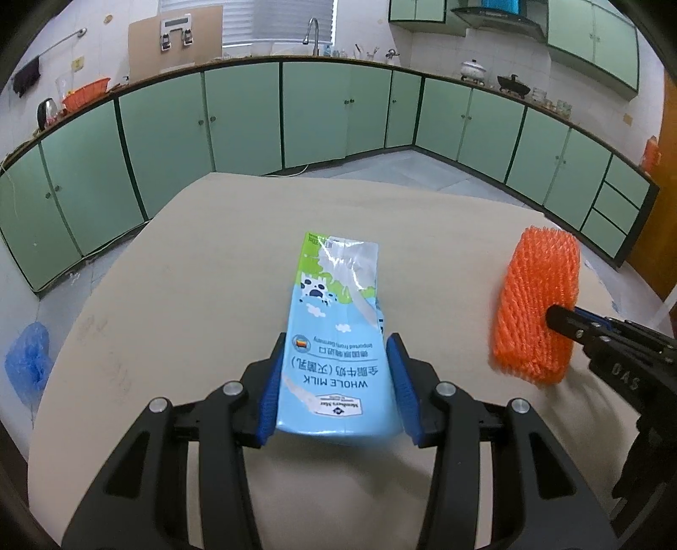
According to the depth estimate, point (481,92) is 1.384 metres from the camera.
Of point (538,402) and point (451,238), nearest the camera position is point (538,402).
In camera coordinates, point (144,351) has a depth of 0.135 metres.
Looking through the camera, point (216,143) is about 1.090 metres away.
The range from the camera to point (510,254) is 0.229 metres.
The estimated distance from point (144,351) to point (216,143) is 1.305 metres.
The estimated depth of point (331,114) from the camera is 1.419 metres.
